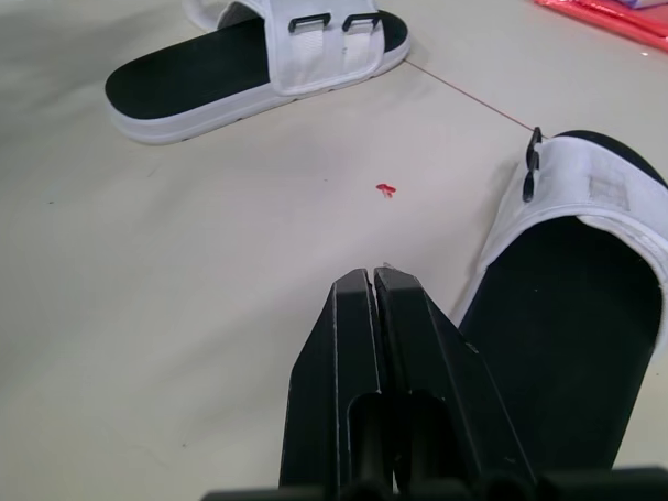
How far is the spot at pixel <324, 67> to the spot at pixel <274, 66> in inches? Just the number.
Answer: 1.7
Which of the spot at pixel <430, 352> and the spot at pixel <324, 67> is at the greater distance from the camera?
Answer: spot at pixel <324, 67>
Estimate the camera's range to the spot at pixel <351, 402>. Give it in inches. Just the number.
Answer: 2.4
